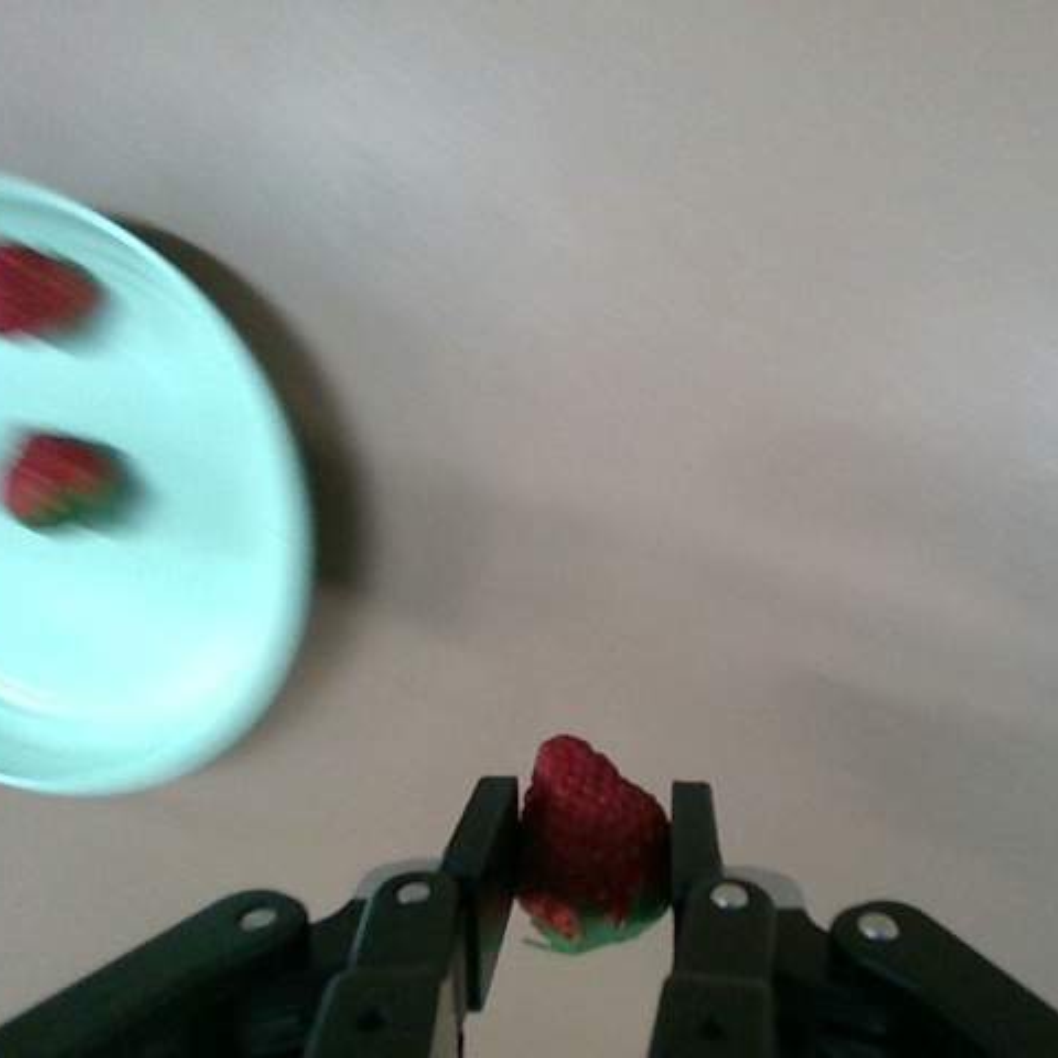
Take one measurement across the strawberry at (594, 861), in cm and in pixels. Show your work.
Real size ≈ 3.4 cm
Endpoints: (594, 750), (594, 948)
Apparent size = 948 − 750 = 198 px
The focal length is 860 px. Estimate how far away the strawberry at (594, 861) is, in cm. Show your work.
Depth = focal length × real size / apparent size = 860 × 3.4 / 198 = 14.8 cm
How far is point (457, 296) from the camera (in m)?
0.266
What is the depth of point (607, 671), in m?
0.290
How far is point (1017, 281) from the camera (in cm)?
24.9
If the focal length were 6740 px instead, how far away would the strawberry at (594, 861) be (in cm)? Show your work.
Depth = focal length × real size / apparent size = 6740 × 3.4 / 198 = 115.7 cm
